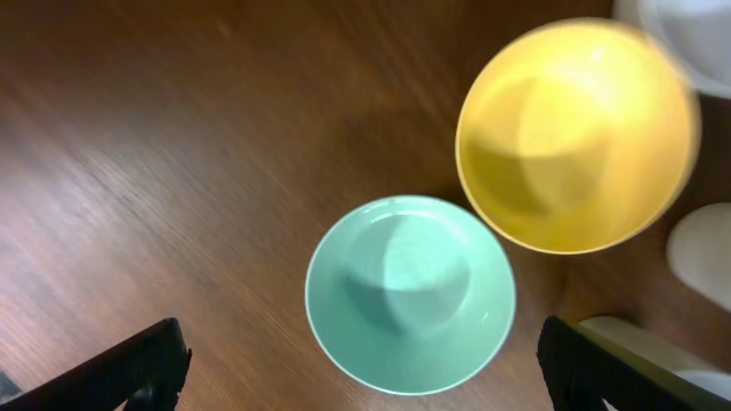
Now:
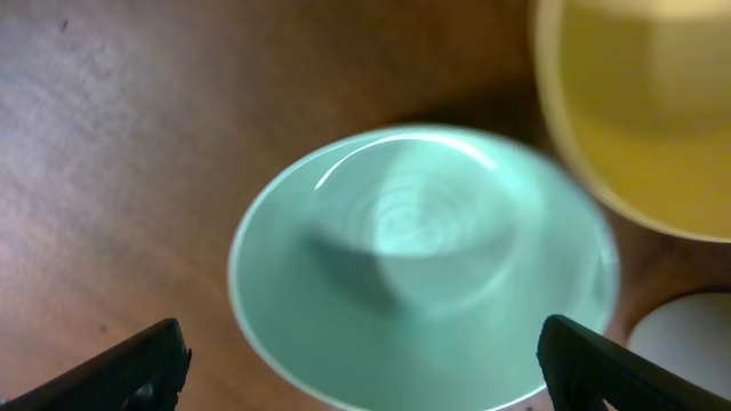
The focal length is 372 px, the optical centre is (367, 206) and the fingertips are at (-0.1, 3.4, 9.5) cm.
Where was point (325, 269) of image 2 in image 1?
[352, 299]
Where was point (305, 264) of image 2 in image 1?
[341, 294]
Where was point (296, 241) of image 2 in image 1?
[336, 278]
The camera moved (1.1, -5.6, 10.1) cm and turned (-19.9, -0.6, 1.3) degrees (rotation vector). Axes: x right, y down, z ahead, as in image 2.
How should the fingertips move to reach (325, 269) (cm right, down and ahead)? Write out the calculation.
Same point in image 1: (352, 299)
Lens distortion: small
Without the rotation = (352, 299) rotated by (19.9, 0.6, -1.3) degrees = (357, 168)
Shift in y = 168 - 269 = -101 px
Pixels from centre = 168 - 206 = -38 px
Depth = (focal length * move down - pixels from centre * move ahead) / shift = (372 * (-5.6) - (-38) * 10.1) / (-101) = (-2083.2 - (-383.8)) / (-101) = -1699.4 / (-101) = 16.8 cm
Right of the camera = (x - centre x) * depth / focal length = (325 - 367) * 16.8 / 372 = -1.9 cm
Down from the camera = (y - centre y) * depth / focal length = (269 - 206) * 16.8 / 372 = 2.8 cm
Offset = (right, down, depth) - fingertips = (-1.9, 2.8, 16.8) - (-0.1, 3.4, 9.5) = (-1.8, -0.6, 7.3) cm
Would closing now pinch that exact spot? no
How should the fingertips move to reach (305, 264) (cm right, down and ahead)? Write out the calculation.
Same point in image 1: (341, 294)
Lens distortion: small
Without the rotation = (341, 294) rotated by (19.9, 0.6, -1.3) degrees = (346, 164)
Shift in y = 164 - 264 = -100 px
Pixels from centre = 164 - 206 = -42 px
Depth = (focal length * move down - pixels from centre * move ahead) / shift = (372 * (-5.6) - (-42) * 10.1) / (-100) = (-2083.2 - (-424.2)) / (-100) = -1659 / (-100) = 16.6 cm
Right of the camera = (x - centre x) * depth / focal length = (305 - 367) * 16.6 / 372 = -2.8 cm
Down from the camera = (y - centre y) * depth / focal length = (264 - 206) * 16.6 / 372 = 2.6 cm
Offset = (right, down, depth) - fingertips = (-2.8, 2.6, 16.6) - (-0.1, 3.4, 9.5) = (-2.7, -0.8, 7.1) cm
Would closing now pinch that exact spot? no
